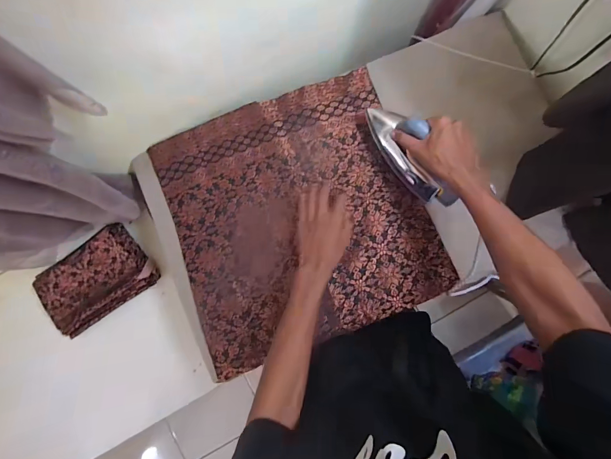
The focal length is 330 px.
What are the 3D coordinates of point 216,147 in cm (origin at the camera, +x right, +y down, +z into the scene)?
(-18.3, -16.9, 67.1)

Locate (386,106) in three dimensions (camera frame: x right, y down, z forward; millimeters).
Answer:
(173, -265, 699)

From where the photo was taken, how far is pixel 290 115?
2.191ft

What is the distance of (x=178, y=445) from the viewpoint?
1.561 m

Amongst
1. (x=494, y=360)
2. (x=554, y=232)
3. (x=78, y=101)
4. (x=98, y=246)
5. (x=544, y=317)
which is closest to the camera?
(x=544, y=317)

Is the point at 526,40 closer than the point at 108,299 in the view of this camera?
Yes

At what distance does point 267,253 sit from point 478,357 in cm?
74.2

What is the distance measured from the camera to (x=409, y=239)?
2.052 ft

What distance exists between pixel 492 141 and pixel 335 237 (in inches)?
15.26

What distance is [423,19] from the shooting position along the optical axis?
749 mm

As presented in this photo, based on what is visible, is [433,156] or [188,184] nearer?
[433,156]

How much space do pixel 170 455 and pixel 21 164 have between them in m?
1.632

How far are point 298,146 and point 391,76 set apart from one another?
244 mm

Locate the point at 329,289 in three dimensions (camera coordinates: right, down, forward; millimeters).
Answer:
(45, 113, 614)

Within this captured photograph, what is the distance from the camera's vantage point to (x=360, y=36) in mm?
703

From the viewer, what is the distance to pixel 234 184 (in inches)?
26.39

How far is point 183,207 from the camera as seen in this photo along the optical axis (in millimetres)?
670

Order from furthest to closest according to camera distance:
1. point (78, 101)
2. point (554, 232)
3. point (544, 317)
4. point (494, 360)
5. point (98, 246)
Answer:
point (494, 360), point (98, 246), point (554, 232), point (78, 101), point (544, 317)

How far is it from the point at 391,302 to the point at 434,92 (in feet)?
1.425

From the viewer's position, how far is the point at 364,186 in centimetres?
64.7

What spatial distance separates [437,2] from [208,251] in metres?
0.728

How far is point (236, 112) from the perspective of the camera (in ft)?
2.230

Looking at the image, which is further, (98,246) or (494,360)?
(494,360)
